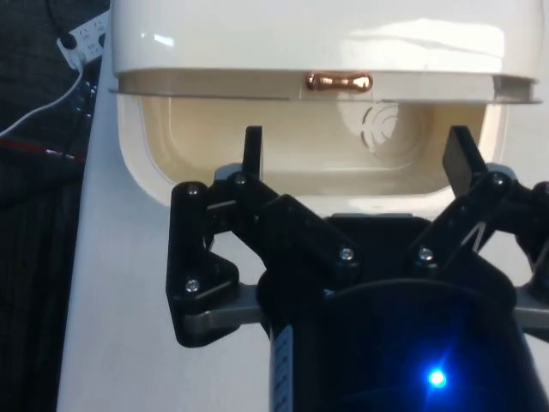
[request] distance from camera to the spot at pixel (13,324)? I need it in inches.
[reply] Its depth is about 53.9 inches.
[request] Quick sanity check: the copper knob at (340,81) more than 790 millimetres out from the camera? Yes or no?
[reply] no
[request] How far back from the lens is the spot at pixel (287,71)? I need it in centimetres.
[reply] 33.6 centimetres from the camera.
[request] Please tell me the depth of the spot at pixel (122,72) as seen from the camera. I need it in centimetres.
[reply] About 35.1 centimetres.
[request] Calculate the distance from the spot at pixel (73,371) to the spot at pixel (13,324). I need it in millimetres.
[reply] I'd say 829 millimetres.
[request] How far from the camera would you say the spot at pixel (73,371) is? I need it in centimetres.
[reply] That's 66.5 centimetres.
